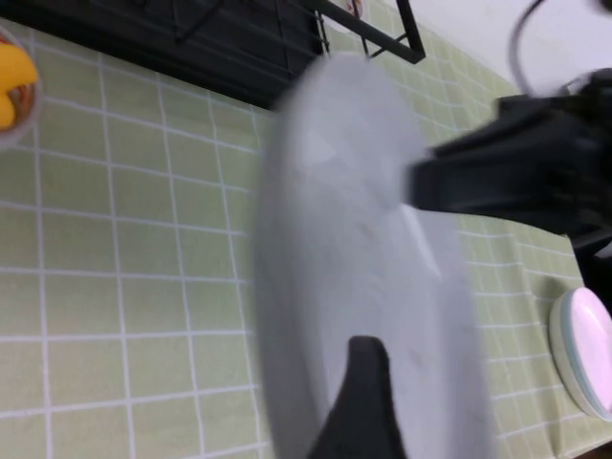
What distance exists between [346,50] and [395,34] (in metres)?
0.152

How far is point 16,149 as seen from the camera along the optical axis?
0.381 metres

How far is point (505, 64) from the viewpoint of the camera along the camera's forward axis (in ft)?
3.331

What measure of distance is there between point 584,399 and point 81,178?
2.314 ft

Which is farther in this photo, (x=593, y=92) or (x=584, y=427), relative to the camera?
(x=584, y=427)

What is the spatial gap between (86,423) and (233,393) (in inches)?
4.27

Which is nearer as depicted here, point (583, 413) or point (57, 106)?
point (57, 106)

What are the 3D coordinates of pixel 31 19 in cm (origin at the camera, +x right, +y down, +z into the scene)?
(-19.7, -15.8, 42.2)

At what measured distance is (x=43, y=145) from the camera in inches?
15.61

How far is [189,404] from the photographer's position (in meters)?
0.393

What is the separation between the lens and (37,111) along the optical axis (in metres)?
0.383

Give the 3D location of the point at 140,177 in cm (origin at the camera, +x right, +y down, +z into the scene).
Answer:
(-12.4, -4.6, 44.0)

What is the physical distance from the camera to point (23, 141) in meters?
0.386

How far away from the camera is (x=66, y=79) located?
43.0 centimetres

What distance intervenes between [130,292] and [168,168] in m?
0.114

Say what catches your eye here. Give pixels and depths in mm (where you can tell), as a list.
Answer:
- pink-white disc (588,349): 848 mm
- blurred plate (354,249)

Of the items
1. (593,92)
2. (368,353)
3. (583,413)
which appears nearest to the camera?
(368,353)

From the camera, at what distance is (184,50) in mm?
492
